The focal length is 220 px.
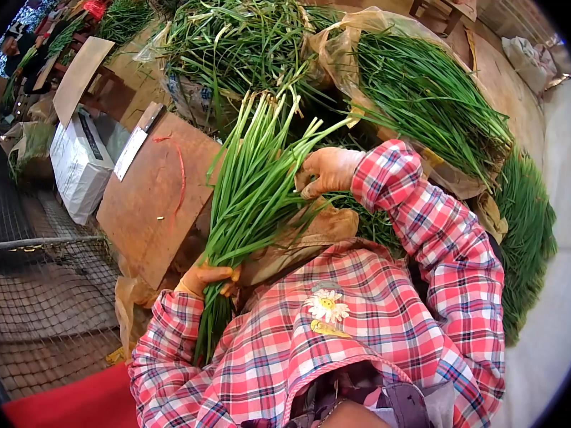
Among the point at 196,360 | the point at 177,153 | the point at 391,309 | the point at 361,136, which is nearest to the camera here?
the point at 391,309

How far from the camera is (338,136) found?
2.117 ft

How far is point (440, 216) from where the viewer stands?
0.709 feet

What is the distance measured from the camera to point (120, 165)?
531mm

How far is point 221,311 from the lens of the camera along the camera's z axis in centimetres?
33.3

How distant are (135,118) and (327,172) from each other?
1084 mm

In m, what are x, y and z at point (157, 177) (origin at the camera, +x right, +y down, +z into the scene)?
(-0.345, -0.100, 0.514)

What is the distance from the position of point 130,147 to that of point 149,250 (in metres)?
0.319

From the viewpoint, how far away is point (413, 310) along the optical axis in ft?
0.638

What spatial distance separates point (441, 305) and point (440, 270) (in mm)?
45

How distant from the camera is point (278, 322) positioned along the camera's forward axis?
23.5 cm

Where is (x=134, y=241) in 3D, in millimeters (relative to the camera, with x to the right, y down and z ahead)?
(-441, 84, 529)

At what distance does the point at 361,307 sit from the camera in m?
0.243

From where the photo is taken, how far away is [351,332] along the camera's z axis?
8.20 inches

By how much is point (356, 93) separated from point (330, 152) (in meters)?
0.307

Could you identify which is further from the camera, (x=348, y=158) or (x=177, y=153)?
(x=177, y=153)

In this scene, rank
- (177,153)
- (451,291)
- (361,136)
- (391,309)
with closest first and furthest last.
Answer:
(451,291) → (391,309) → (177,153) → (361,136)

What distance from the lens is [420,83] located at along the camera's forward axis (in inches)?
14.19

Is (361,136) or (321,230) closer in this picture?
(321,230)

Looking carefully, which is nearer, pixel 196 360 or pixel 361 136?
pixel 196 360

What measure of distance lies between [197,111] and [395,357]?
2.364 ft

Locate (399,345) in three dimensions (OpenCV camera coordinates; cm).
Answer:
(11.9, 13.4, 17.4)

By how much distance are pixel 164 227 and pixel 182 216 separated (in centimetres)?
6.8
